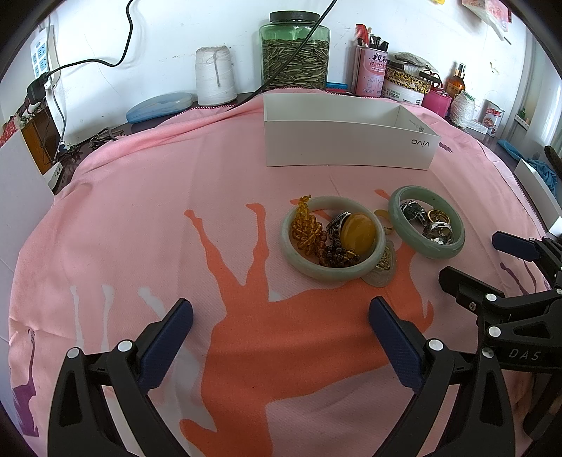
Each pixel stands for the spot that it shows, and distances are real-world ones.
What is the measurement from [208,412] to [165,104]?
0.45 meters

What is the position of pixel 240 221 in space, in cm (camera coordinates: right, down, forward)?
(-2.9, -1.3, 15.2)

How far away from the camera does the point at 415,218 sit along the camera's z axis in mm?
147

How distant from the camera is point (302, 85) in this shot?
29.9cm

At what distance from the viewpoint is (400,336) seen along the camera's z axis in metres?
0.07

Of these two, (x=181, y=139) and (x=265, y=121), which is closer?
(x=265, y=121)

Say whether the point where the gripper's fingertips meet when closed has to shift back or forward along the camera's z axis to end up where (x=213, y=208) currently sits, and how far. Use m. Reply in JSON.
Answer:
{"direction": "forward", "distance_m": 0.030}

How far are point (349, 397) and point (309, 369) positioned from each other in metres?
0.03

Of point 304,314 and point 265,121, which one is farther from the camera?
point 265,121

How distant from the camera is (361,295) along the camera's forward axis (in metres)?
0.12

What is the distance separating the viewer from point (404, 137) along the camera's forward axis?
0.17m

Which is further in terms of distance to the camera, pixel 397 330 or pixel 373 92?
pixel 373 92

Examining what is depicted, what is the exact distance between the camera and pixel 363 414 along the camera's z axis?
7.7 centimetres

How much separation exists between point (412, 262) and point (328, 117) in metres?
0.20

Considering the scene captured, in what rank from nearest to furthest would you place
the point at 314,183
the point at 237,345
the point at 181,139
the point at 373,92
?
the point at 237,345 < the point at 314,183 < the point at 181,139 < the point at 373,92

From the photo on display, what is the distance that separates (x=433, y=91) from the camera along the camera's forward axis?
305mm

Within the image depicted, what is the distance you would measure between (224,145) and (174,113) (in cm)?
21.3

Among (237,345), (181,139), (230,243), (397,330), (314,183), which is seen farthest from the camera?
(181,139)

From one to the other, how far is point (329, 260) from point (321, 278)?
0.01m

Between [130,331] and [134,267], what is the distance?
1.88 inches

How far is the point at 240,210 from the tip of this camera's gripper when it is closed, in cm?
7.1

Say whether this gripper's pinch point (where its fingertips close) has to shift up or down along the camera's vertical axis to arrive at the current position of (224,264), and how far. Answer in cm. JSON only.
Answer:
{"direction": "up", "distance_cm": 1.9}

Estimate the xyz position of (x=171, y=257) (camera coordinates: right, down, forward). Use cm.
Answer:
(-7.5, 1.2, 13.4)

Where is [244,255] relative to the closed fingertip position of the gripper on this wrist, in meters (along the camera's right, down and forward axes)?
(-0.023, -0.025, 0.005)

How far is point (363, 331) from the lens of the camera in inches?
4.15

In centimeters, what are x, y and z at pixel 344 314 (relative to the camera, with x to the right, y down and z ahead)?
(3.5, 4.2, 11.2)

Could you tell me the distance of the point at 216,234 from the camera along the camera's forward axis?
146mm
